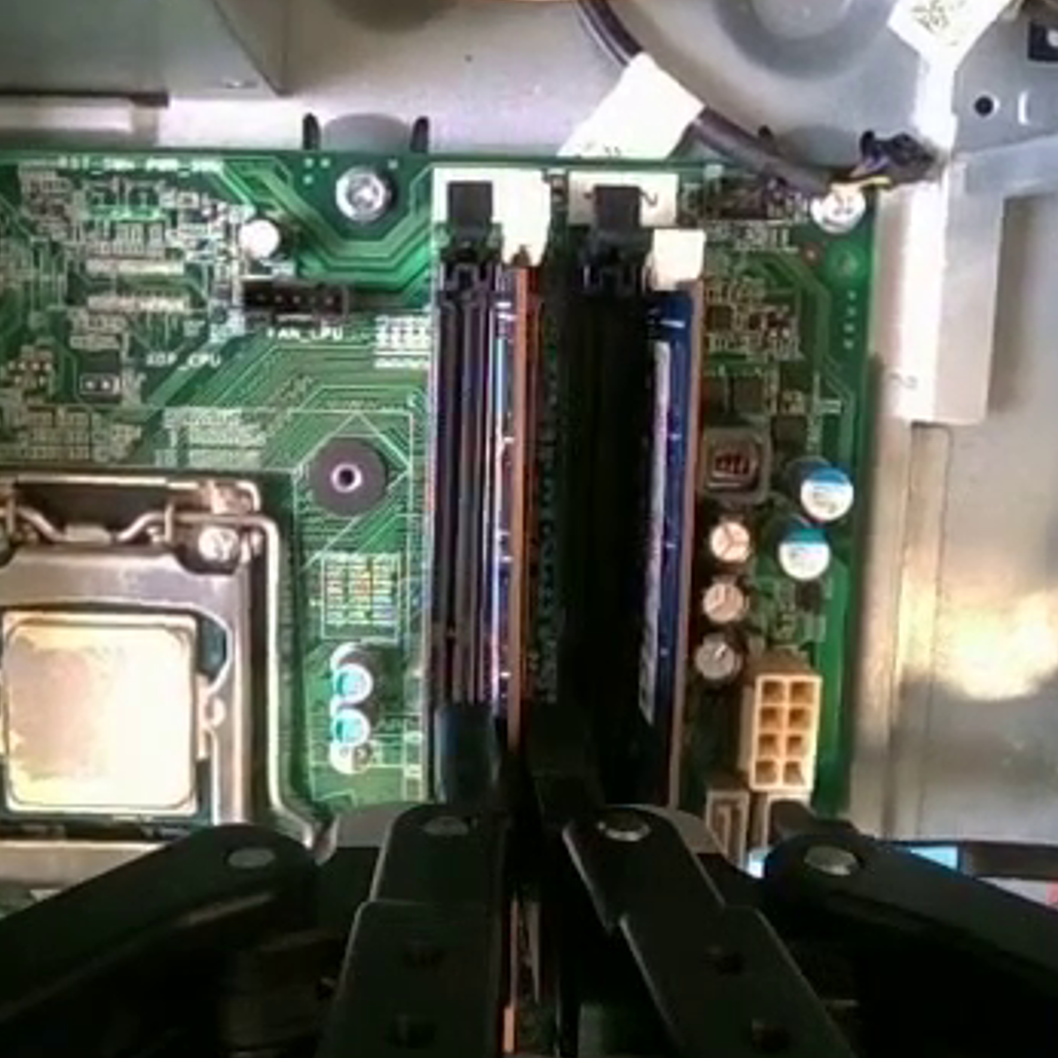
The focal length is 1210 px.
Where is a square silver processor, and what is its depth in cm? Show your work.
Position in the image: (99, 686)
Edge pixels: (94, 613), (94, 811)
Apparent size = 811 - 613 = 198 px
True size ≈ 3.2 cm
Distance from the camera = focal length * true size / apparent size = 1210 * 3.2 / 198 = 19.6 cm
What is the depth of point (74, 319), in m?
0.19
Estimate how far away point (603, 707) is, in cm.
17.0
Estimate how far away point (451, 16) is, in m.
0.19
